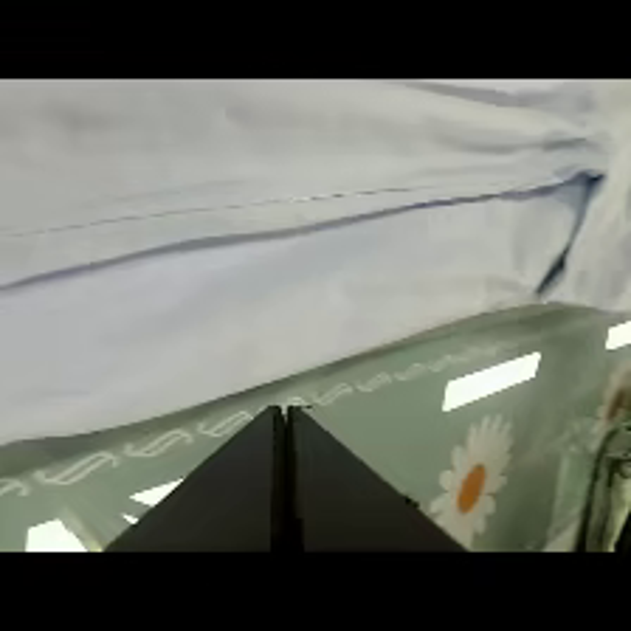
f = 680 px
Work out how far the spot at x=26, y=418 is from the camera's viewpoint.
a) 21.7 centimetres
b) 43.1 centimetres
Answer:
a)
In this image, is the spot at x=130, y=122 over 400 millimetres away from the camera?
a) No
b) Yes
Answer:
a)
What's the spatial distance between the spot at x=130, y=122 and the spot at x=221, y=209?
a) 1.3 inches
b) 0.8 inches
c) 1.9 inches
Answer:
c)
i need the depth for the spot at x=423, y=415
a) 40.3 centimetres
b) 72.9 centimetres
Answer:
a)
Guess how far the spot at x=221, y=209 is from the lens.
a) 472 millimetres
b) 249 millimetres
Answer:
b)
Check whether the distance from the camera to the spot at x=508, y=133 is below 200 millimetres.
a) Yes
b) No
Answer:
b)
